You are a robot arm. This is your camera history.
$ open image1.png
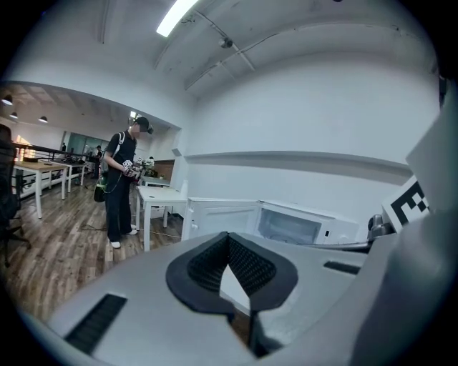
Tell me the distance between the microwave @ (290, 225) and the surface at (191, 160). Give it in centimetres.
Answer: Looks like 234 centimetres.
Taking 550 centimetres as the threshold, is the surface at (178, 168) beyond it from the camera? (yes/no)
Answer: no
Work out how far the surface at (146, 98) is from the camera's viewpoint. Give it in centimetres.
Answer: Depth: 161 centimetres.
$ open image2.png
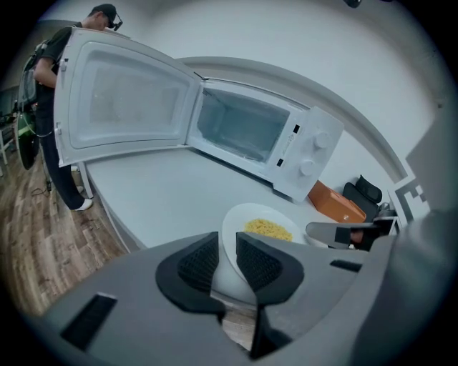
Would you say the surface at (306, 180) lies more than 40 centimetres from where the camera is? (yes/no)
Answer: no
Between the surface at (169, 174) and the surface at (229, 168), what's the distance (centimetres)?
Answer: Just about 20 centimetres.
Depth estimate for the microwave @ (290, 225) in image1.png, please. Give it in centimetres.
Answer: Depth: 64 centimetres.
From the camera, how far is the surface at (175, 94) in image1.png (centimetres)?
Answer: Its depth is about 206 centimetres.
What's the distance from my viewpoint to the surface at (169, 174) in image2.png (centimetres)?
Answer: Looks like 21 centimetres.
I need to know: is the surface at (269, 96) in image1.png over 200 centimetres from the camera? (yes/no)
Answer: no
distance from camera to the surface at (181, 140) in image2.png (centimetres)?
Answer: Estimated at 34 centimetres.
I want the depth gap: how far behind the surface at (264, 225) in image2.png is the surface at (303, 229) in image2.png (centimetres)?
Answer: Roughly 3 centimetres.
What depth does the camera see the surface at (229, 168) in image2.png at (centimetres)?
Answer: It's roughly 36 centimetres from the lens.
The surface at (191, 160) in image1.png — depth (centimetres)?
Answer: Its depth is about 243 centimetres.
